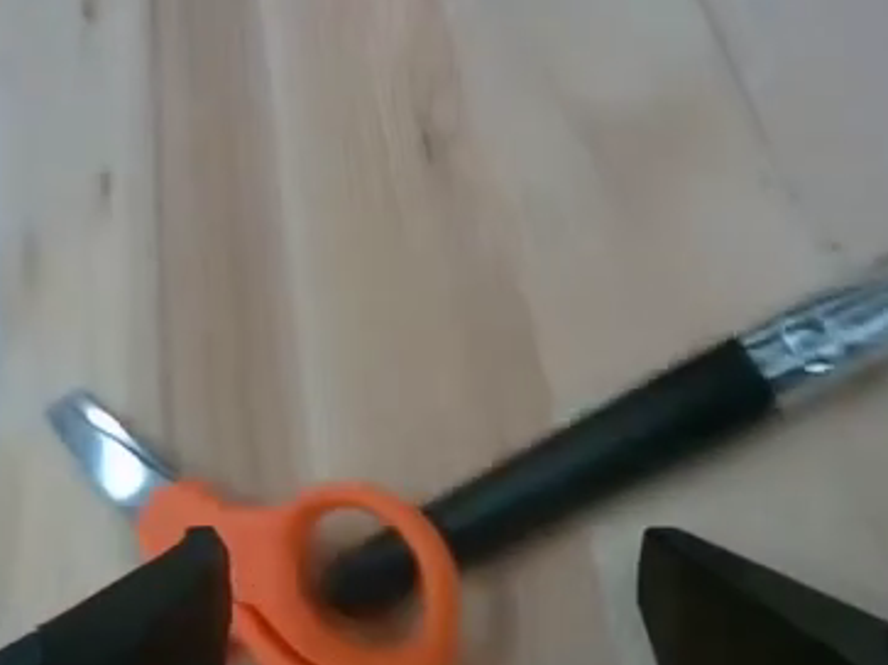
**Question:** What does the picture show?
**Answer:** Orange-handled scissors overlap a long black handle with a shiny silver part on a wooden surface, with dark gripper fingers at the bottom edge.

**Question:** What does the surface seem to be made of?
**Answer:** Wood

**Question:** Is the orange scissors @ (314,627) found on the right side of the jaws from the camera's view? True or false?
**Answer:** false

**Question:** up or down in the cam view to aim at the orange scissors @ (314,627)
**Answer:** down

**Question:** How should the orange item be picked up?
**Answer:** By its handle, blades kept closed

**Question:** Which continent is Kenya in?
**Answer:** Kenya is in Africa.

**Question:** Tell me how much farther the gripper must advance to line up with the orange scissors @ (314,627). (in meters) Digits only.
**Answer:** 0.008

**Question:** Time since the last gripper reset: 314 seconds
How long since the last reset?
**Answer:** 314 seconds

